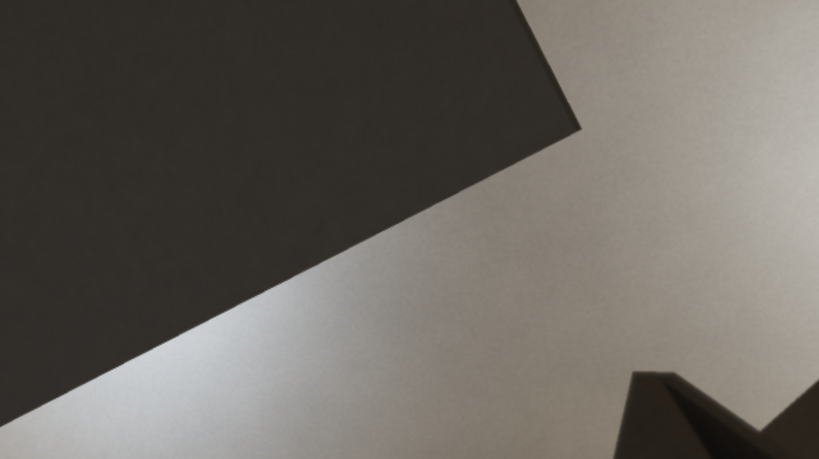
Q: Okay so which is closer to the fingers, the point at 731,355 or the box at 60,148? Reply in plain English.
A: The box at 60,148 — that one's closer.
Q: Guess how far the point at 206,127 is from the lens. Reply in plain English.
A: Looks like 151 mm.
